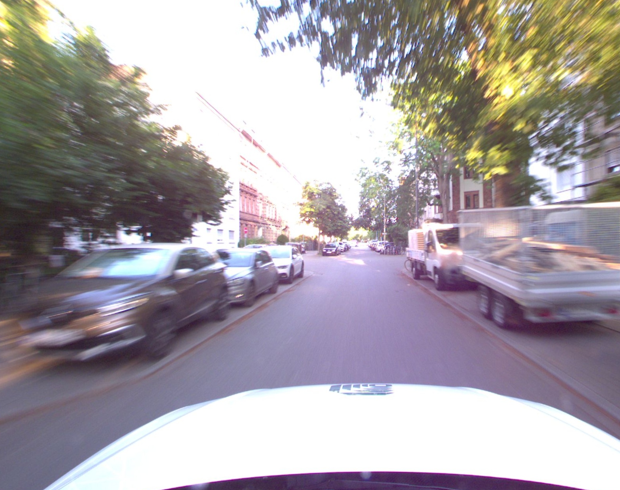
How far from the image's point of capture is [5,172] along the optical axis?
370 inches

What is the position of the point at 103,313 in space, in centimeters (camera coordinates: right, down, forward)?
(-240, 80, 489)

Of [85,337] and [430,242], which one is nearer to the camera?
[85,337]

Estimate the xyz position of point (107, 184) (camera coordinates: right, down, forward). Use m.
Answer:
(-4.96, -1.50, 10.26)

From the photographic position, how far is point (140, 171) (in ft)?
42.6

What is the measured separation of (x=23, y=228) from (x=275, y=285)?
6.44 metres

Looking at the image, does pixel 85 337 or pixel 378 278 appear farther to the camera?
pixel 378 278

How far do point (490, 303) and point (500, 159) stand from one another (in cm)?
374

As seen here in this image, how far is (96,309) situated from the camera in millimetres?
4932

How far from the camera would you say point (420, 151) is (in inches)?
571

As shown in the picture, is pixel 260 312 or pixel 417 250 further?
pixel 417 250

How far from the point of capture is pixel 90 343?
5.02 meters

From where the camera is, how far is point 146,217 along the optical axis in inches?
622

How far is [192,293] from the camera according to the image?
21.5ft

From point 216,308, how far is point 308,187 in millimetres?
39594

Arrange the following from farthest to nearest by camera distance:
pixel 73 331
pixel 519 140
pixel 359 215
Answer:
pixel 359 215 > pixel 519 140 > pixel 73 331

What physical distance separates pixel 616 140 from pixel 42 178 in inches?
804

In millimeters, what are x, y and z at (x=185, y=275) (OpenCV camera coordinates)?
(-1862, 454, 6213)

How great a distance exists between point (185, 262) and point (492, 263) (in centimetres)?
528

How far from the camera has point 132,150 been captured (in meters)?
11.3

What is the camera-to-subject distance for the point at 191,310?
641 centimetres

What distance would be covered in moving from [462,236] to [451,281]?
3344 millimetres

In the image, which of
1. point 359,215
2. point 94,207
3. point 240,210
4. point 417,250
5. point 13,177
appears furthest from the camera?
point 359,215
